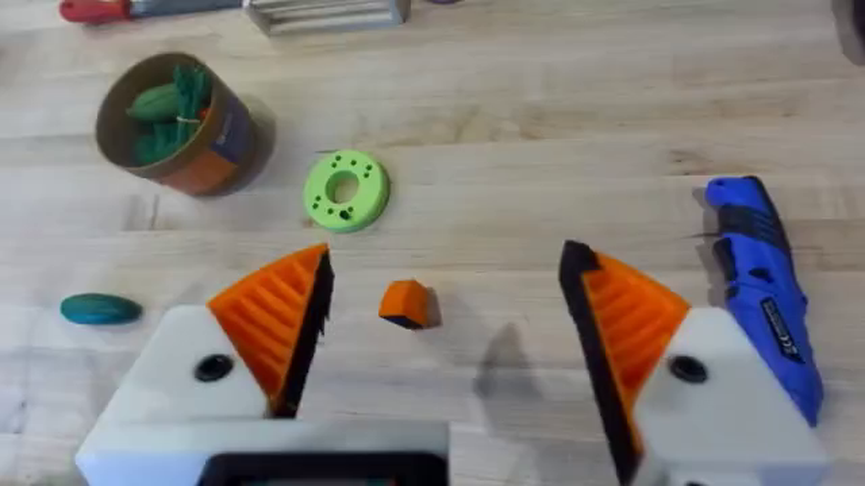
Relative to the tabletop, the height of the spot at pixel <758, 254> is four centimetres.
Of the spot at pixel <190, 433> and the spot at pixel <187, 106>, the spot at pixel <187, 106> is lower.
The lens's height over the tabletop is forty-six centimetres.
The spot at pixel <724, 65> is zero centimetres above the tabletop.
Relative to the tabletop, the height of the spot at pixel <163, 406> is thirty-seven centimetres.
